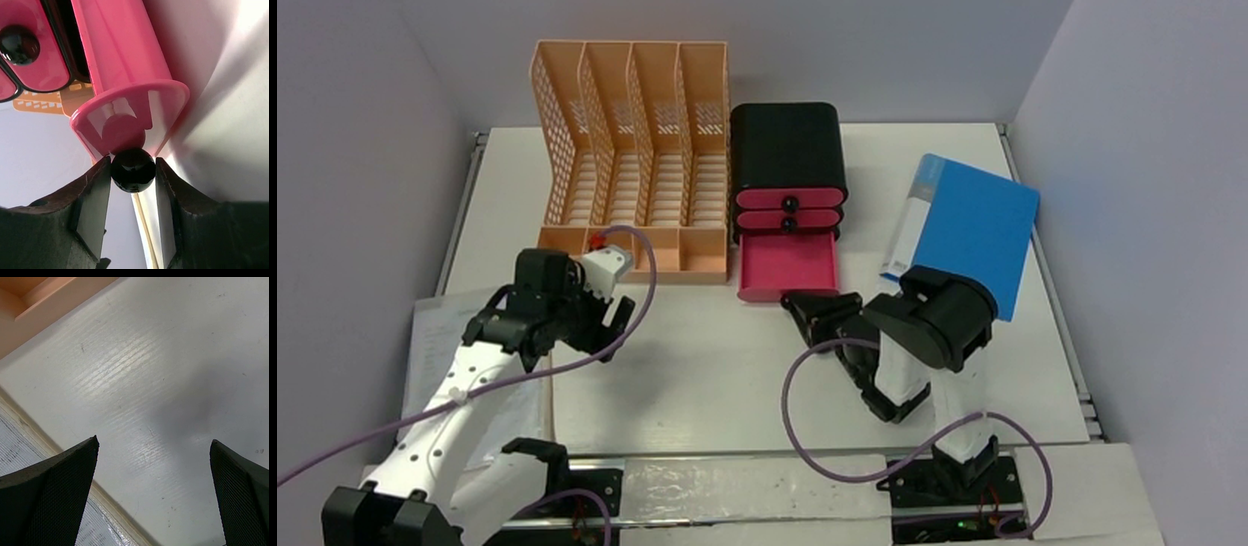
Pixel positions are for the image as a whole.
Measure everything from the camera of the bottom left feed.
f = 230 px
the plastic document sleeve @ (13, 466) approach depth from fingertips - 1.3 in
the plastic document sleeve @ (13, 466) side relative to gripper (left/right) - Left
